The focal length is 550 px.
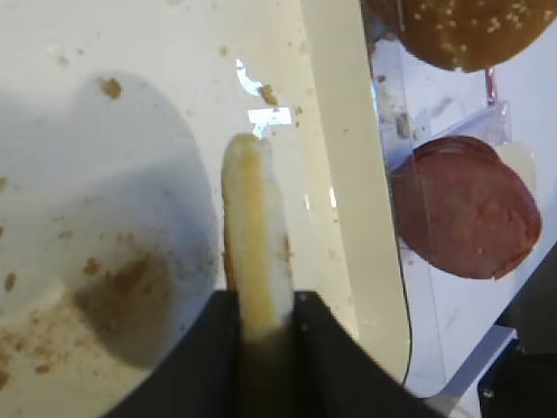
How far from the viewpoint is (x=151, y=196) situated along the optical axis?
0.593ft

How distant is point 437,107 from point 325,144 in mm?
122

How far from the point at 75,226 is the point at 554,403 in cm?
41.8

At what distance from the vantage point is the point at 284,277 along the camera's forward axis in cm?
10.8

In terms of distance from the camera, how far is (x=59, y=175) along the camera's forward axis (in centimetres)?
15.7

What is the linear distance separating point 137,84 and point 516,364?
438mm

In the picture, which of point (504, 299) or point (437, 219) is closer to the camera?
point (437, 219)

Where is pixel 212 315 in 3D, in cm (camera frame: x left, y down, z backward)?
(1.2, 2.0, -10.3)

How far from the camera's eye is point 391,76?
0.959 feet

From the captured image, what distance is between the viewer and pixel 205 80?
0.196 meters

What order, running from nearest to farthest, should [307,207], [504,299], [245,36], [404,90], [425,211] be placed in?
[245,36], [307,207], [425,211], [404,90], [504,299]

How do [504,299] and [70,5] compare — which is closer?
[70,5]

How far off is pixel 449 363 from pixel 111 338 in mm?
263

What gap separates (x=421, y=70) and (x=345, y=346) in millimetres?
263

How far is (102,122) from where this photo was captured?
0.546 feet

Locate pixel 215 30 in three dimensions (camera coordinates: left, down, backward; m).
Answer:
(0.023, -0.065, -0.199)

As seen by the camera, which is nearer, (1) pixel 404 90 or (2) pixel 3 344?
(2) pixel 3 344

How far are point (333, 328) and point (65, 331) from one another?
97mm

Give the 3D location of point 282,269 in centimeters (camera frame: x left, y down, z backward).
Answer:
(-0.1, 1.2, -10.8)

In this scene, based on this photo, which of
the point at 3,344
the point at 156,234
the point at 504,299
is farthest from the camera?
the point at 504,299

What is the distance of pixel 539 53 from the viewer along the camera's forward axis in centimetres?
45.8

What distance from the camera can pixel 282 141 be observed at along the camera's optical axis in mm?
229

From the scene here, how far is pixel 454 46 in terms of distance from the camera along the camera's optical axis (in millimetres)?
233
